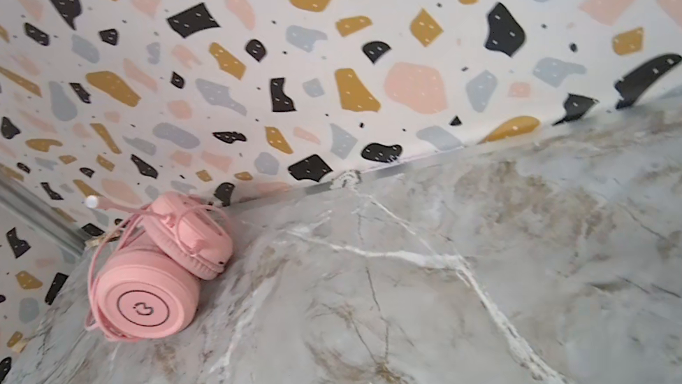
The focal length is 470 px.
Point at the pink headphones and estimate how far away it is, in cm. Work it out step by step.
Position in the image: (172, 249)
Edges: (159, 337), (160, 196)
Span in the image = √((160 − 159)² + (337 − 196)²) = 141 px
Physical span ≈ 14.1 cm
Distance from the camera = focal length × physical span / span in the image = 470 × 14.1 / 141 = 47.0 cm
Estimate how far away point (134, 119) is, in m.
0.585
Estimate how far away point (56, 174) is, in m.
0.722
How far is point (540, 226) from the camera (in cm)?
35.4
